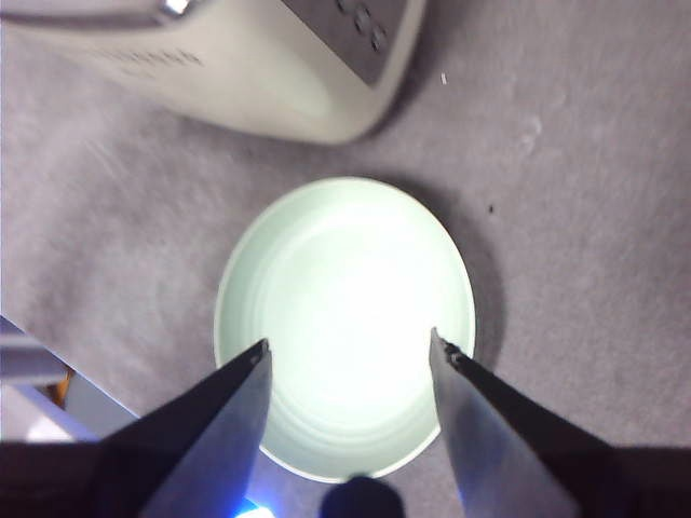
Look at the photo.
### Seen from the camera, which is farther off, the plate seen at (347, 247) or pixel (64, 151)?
Probably pixel (64, 151).

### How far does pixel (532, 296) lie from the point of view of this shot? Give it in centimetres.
Around 29.2 cm.

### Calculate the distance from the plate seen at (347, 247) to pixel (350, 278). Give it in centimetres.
Around 2.3 cm, point to point.

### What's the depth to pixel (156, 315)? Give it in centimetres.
About 45.1 cm.

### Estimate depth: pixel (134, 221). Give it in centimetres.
Its depth is about 48.7 cm.

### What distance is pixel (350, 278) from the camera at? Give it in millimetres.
I'd say 345 mm.

